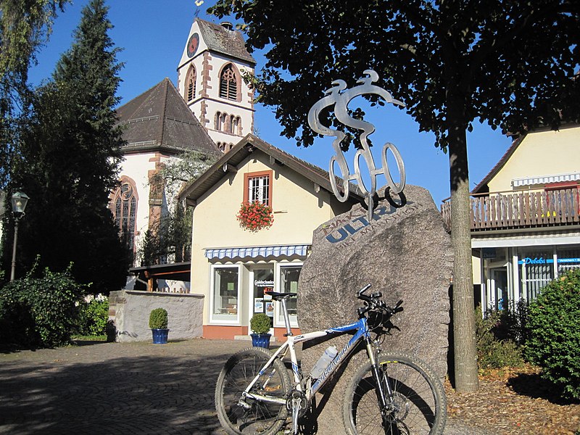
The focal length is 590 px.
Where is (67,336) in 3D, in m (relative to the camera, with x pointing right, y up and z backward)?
(-5.51, -2.96, -14.72)

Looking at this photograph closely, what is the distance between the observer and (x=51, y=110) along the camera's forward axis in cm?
1802

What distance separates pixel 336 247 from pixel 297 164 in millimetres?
12882

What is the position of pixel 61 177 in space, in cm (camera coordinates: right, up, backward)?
(-1027, 178, -2673)

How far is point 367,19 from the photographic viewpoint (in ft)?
30.3

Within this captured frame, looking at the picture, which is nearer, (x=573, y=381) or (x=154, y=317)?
(x=573, y=381)

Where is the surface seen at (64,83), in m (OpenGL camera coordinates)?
(-7.89, 4.70, -20.73)

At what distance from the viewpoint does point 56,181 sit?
26.4 meters

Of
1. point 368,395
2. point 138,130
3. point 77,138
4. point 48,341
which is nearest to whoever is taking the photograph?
point 368,395

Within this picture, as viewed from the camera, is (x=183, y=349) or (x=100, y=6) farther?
(x=100, y=6)

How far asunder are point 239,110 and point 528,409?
54691 millimetres

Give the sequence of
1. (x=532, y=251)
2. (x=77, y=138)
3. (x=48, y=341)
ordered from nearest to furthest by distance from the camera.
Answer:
(x=48, y=341) → (x=532, y=251) → (x=77, y=138)

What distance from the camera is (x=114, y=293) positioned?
17.1m

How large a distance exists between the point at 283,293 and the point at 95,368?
6711 millimetres

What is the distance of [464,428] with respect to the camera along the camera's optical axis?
19.2 ft

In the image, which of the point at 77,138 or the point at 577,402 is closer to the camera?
the point at 577,402

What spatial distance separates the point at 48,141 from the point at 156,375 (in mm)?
10365

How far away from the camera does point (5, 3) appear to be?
16859 mm

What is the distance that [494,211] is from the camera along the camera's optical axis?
19859mm

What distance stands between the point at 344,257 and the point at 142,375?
5.95 m

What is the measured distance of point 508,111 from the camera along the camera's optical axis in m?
9.81

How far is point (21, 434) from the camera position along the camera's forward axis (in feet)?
18.8

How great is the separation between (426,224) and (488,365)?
13.1 ft
